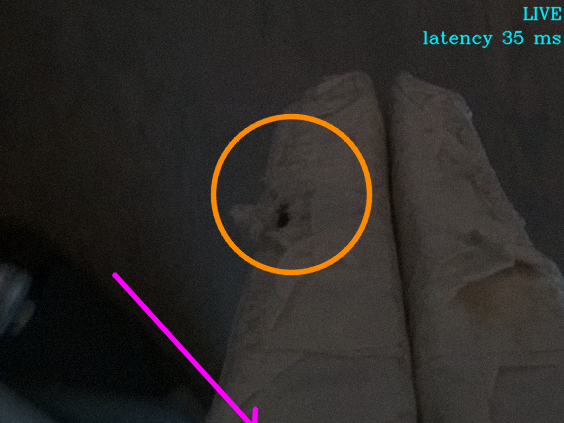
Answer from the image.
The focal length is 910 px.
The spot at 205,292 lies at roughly 79.4 cm from the camera.
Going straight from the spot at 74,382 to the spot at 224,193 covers 25.7 cm.
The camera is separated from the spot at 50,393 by 51.2 cm.
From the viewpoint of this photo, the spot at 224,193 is 74.7 cm away.
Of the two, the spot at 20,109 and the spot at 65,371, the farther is the spot at 20,109.
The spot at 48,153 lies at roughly 69.2 cm from the camera.
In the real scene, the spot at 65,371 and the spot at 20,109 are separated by 22.6 cm, point to point.
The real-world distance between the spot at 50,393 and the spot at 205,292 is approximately 29.0 cm.
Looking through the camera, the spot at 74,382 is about 52.6 cm away.
